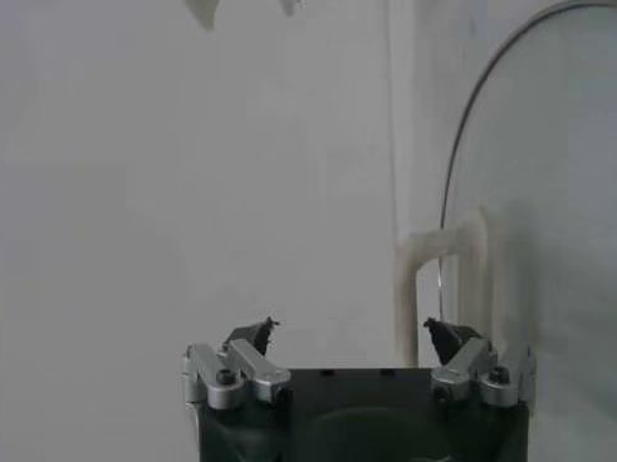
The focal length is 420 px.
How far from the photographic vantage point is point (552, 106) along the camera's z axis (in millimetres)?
190

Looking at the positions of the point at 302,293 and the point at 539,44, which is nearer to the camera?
the point at 539,44

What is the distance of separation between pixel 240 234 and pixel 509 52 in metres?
0.380

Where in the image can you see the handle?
(440, 251)

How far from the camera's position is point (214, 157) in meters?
0.524

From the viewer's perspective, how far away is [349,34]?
54.0 centimetres

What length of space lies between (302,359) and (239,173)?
0.843 ft

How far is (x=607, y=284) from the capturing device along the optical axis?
156 millimetres

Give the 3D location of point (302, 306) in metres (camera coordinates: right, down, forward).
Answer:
(-0.008, 0.102, 0.554)

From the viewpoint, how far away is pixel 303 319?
1.821 feet

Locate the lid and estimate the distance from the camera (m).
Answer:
(603,188), 0.156 m

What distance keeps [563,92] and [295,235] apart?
39.5 cm

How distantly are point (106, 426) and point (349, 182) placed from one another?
436 mm

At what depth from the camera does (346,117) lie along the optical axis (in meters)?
0.547

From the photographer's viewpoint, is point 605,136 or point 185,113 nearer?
point 605,136

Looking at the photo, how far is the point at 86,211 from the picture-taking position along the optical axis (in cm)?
50.3

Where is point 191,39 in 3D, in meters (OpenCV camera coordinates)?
(-0.142, -0.233, 0.514)

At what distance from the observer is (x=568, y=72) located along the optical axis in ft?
0.581
